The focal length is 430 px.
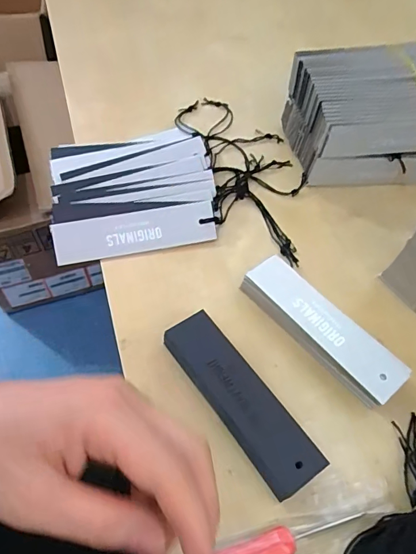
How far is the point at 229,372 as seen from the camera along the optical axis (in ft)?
0.90

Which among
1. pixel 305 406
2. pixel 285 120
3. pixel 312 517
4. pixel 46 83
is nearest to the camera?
pixel 312 517

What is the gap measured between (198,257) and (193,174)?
0.08m

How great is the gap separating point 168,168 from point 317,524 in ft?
0.95

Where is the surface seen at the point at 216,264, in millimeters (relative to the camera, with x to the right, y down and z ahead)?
(7, -10, 346)

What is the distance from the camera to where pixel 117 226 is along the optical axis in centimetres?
34.4

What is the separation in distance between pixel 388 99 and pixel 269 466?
299 mm

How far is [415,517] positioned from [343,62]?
0.35 meters

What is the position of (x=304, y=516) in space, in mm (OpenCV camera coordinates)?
(57, 142, 244)

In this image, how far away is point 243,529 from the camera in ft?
0.77

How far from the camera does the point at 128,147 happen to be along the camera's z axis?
390mm

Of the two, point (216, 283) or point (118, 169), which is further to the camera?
point (118, 169)

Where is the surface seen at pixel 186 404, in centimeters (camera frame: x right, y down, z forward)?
(-1.4, 8.5, 27.7)

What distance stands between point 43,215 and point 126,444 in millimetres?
827

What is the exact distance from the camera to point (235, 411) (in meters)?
0.26

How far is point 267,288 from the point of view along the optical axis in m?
0.31

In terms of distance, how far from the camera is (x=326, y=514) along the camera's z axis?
0.25m

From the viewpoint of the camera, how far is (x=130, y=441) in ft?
0.56

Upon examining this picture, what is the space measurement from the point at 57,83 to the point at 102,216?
106.8 cm

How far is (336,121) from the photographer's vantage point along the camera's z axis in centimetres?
35.0

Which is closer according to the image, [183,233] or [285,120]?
[183,233]

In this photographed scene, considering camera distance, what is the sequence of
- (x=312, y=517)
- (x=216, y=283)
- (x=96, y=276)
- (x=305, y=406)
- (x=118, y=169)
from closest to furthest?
1. (x=312, y=517)
2. (x=305, y=406)
3. (x=216, y=283)
4. (x=118, y=169)
5. (x=96, y=276)

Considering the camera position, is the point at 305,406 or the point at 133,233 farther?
the point at 133,233
